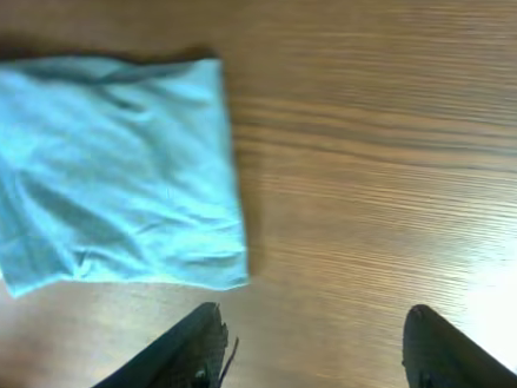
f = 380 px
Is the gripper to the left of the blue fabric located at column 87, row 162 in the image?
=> No.
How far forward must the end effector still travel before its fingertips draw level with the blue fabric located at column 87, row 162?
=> 17.5 cm.
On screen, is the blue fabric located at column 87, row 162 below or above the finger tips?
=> Above.
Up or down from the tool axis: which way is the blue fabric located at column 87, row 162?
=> Down.
